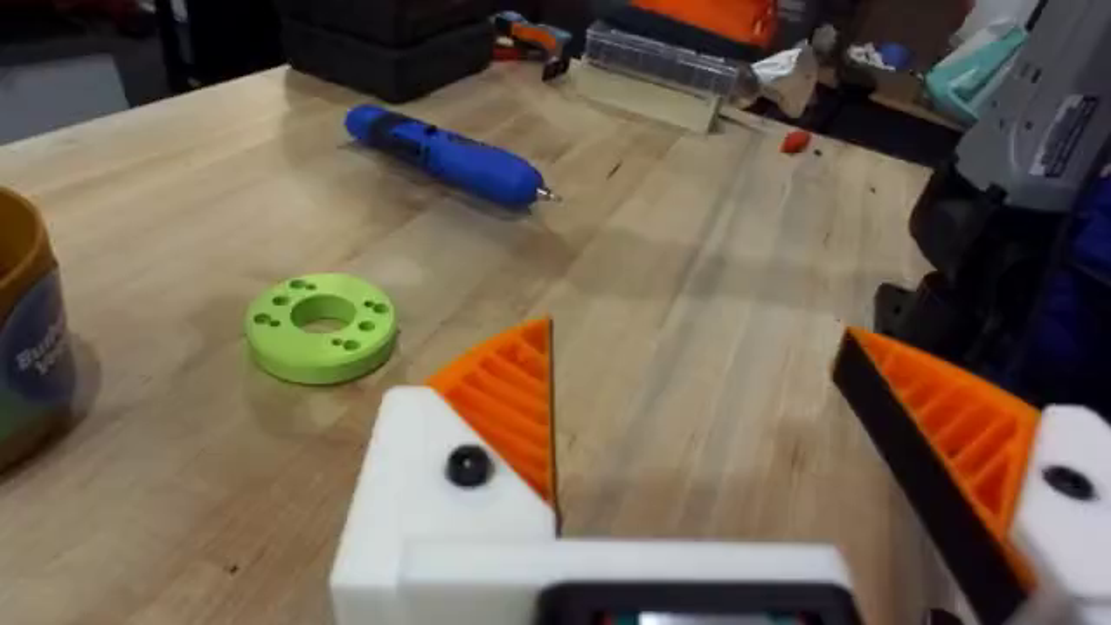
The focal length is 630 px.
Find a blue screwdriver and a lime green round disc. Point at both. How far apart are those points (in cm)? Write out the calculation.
Blue screwdriver: at (469, 164), depth ≈ 55.9 cm
Lime green round disc: at (322, 320), depth ≈ 41.3 cm
Gap across the image ≈ 15.8 cm
Depth gap = 55.9 - 41.3 = 14.6 cm
Distance = √(gap across the image² + depth gap²) = √(15.8² + 14.6²) = 21.5 cm
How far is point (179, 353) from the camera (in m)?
0.372
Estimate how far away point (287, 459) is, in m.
0.327
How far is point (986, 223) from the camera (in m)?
0.383
